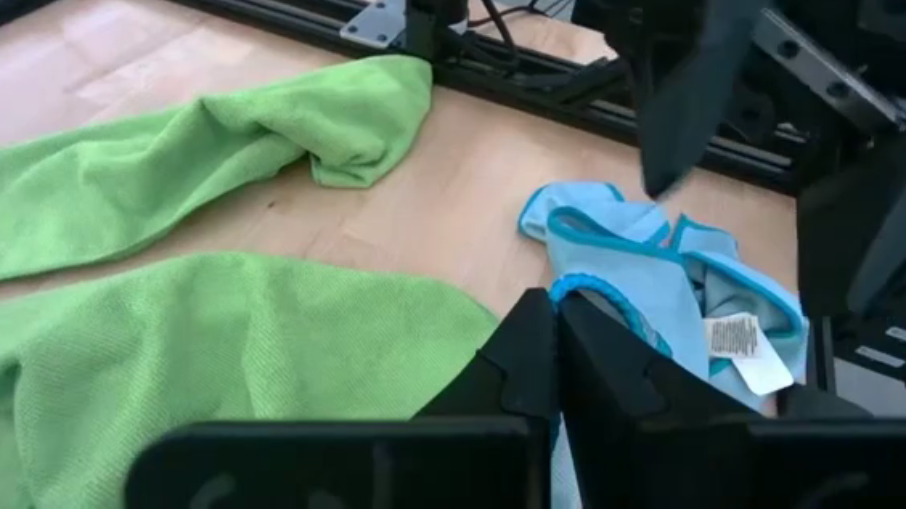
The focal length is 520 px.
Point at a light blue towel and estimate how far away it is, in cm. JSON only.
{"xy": [664, 273], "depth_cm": 33.2}
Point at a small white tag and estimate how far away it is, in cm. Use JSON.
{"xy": [731, 331], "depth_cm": 31.2}
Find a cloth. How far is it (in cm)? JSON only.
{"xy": [95, 187], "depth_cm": 33.7}
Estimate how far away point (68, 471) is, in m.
0.233
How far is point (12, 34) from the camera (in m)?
0.461
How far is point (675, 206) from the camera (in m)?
0.425
